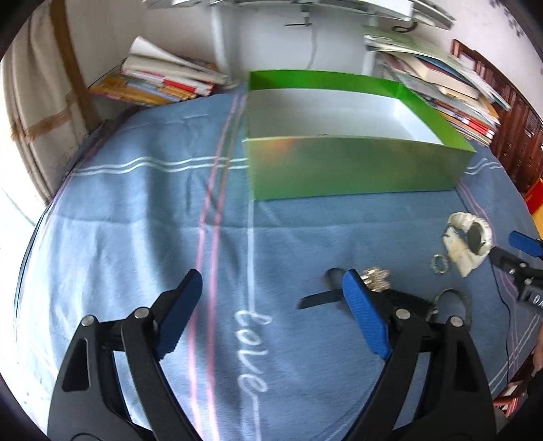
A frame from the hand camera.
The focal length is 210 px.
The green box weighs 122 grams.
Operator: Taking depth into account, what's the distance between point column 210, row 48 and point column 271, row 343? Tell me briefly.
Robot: They're about 57.7 centimetres apart.
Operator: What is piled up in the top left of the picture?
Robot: A stack of papers or magazines
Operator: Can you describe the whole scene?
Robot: A table covered with a blue striped cloth holds an open green box with a pale interior, and stacks of papers and books sit behind it on both sides. Several small items, some of them dark, lie on the cloth toward the right. Black gripper fingers reach in from the bottom, and another dark mechanical part shows at the right edge.
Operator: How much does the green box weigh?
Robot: 122 grams
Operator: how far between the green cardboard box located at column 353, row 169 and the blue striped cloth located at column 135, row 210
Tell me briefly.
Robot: I'd say 22.9 centimetres.
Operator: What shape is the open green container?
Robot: It is rectangular.
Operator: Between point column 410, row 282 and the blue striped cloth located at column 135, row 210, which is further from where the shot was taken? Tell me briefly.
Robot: The blue striped cloth located at column 135, row 210 is more distant.
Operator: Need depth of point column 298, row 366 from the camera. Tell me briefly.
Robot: Roughly 11.8 centimetres.
